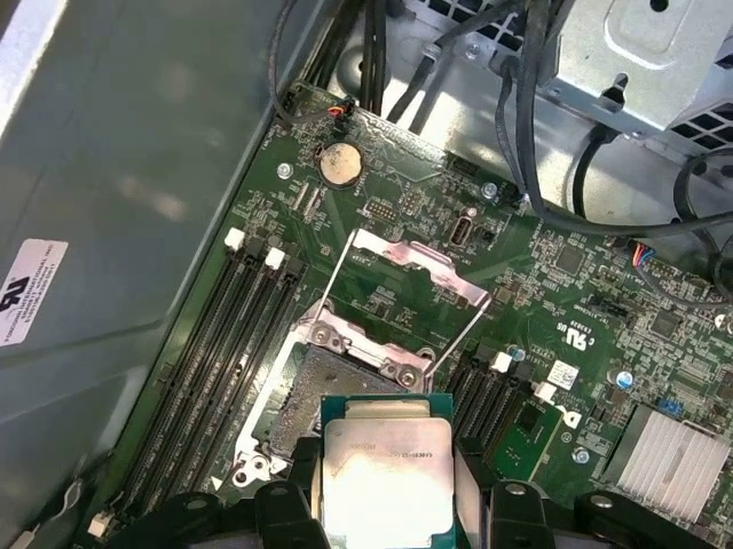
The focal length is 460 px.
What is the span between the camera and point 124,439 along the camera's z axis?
223 mm

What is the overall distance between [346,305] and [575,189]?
0.130 m

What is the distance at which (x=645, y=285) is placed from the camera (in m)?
0.226

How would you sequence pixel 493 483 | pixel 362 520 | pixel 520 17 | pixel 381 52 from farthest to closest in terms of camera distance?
pixel 381 52 > pixel 520 17 > pixel 362 520 > pixel 493 483

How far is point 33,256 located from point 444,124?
0.633ft

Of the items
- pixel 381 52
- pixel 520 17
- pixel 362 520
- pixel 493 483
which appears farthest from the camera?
pixel 381 52

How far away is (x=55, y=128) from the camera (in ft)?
0.306

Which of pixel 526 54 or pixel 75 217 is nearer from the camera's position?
pixel 75 217

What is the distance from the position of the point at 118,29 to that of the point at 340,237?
13.6 centimetres

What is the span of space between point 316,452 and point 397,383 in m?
0.085

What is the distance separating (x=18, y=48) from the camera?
2.91 inches

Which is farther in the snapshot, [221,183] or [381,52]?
[381,52]

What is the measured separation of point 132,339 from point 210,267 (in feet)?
0.164

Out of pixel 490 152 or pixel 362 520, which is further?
pixel 490 152

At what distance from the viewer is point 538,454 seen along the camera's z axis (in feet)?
0.632

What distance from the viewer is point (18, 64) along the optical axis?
0.074 m

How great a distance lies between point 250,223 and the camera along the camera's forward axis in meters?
0.223

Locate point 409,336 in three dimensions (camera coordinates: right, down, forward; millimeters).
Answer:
(22, 28, 225)

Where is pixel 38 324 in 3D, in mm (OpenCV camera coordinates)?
(-90, 12, 124)

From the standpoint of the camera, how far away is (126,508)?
0.715 feet

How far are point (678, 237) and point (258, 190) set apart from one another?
219 millimetres

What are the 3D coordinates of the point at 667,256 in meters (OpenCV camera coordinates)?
(0.159, -0.012, 0.236)

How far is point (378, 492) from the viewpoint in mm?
149
